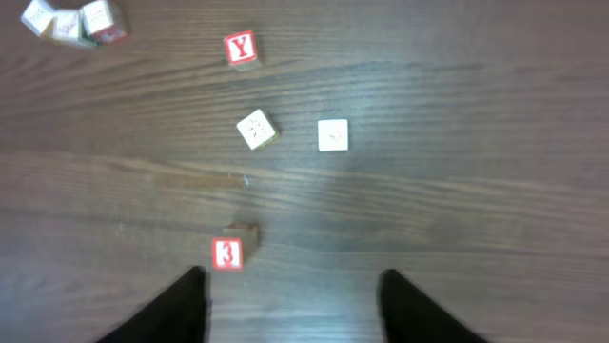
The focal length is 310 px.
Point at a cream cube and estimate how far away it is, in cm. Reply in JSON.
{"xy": [257, 129], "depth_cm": 31.7}
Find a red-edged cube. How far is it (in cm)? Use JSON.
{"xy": [240, 43], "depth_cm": 31.3}
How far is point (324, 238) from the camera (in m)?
0.346
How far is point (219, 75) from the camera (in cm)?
35.0
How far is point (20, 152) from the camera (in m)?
0.390
